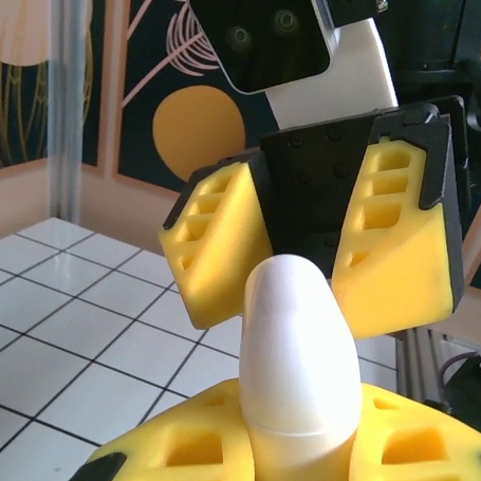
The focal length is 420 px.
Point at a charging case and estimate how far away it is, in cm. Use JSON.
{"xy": [298, 358], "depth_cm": 6.6}
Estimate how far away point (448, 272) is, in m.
0.110
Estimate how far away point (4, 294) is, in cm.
58.8
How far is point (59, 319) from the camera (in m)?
0.571
